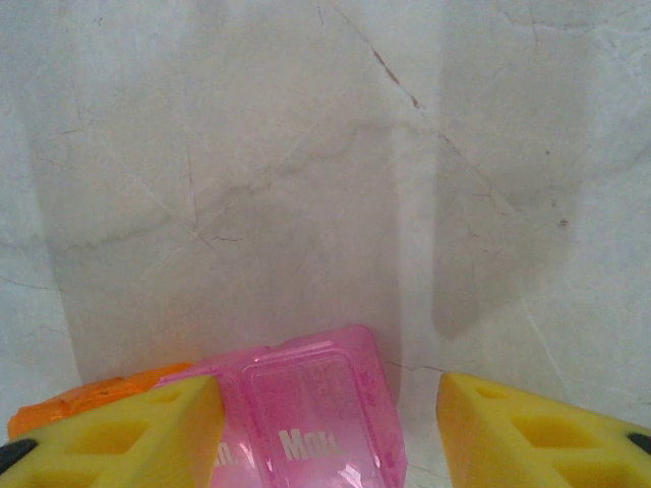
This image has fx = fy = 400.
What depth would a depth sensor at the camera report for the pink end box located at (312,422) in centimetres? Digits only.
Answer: 8.6
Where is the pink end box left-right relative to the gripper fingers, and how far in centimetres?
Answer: 0.3 left
